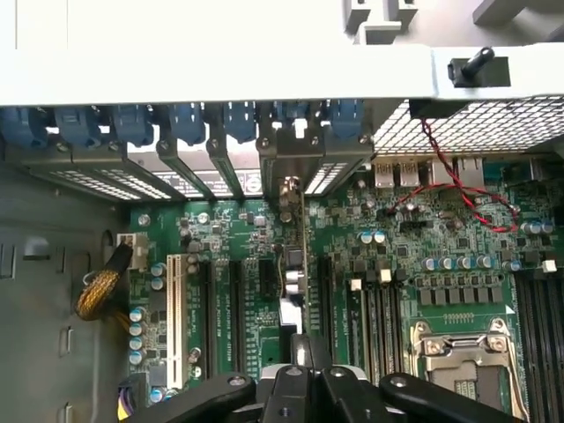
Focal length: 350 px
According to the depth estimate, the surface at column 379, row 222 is 25 centimeters from the camera.
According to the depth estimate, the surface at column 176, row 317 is 23 centimeters from the camera.
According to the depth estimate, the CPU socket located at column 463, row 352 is 24 centimeters from the camera.
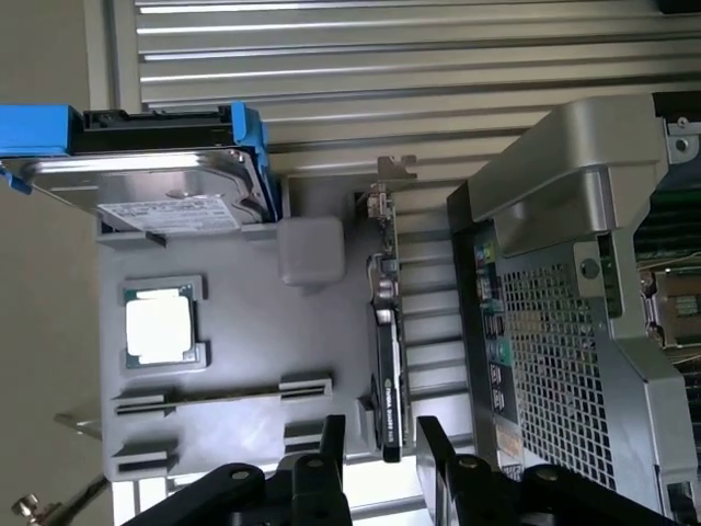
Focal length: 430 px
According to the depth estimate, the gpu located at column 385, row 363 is 24 centimeters from the camera.
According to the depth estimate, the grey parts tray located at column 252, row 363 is 31 centimeters from the camera.
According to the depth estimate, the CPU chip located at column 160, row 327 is 29 centimeters from the camera.
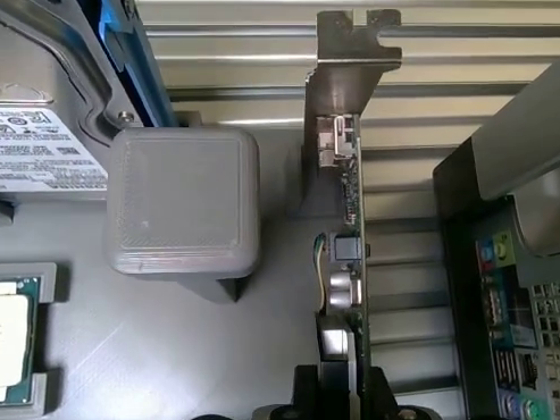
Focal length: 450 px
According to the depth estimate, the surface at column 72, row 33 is 10 centimeters from the camera.
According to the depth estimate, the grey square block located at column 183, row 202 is 8 centimeters from the camera.
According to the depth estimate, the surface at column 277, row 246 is 23 centimeters from the camera.
